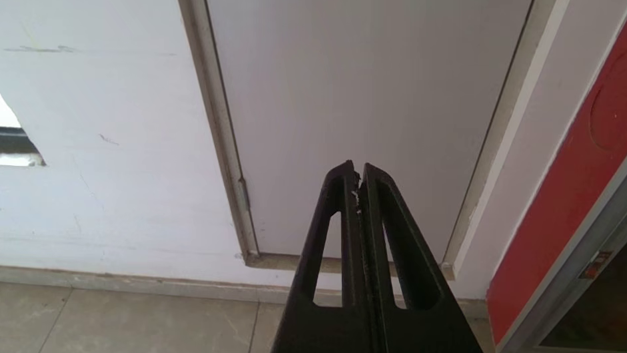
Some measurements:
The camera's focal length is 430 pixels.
For point 2,222 and point 181,90, which is farther from the camera? Tell me briefly. Answer: Point 2,222 is farther.
What distance separates the white panel at 372,85 from the camera? Roughly is fine. Tell me briefly. Answer: Estimated at 80 cm.
Please tell me the depth of point 43,54 as seen from the camera. Roughly is fine. Tell me briefly. Answer: Somewhere near 79 cm.
I'm checking: point 370,111 further than 60 cm from the camera? Reply YES or NO. Answer: YES
Can you see whether point 546,2 or point 157,226 is farther from the camera? Tell me briefly. Answer: Looks like point 157,226.
